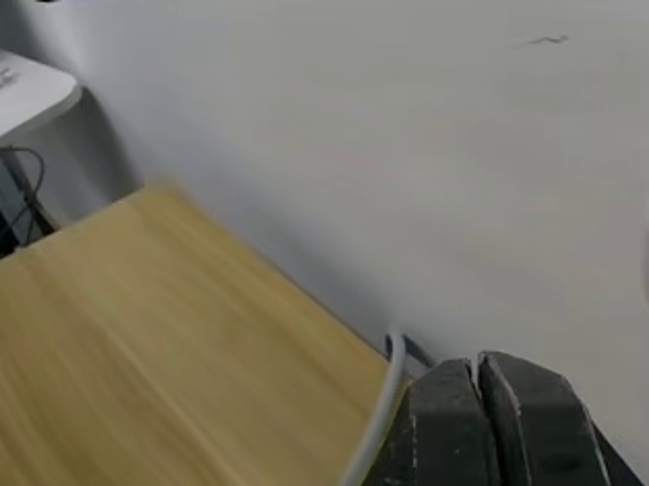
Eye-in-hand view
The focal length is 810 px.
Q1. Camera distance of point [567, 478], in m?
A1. roughly 0.068 m

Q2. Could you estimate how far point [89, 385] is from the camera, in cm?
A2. roughly 44.3 cm

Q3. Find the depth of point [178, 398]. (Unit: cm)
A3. roughly 42.1 cm

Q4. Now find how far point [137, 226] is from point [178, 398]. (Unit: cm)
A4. roughly 16.9 cm

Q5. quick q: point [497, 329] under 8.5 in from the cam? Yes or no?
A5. no

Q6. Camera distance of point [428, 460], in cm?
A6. roughly 7.0 cm

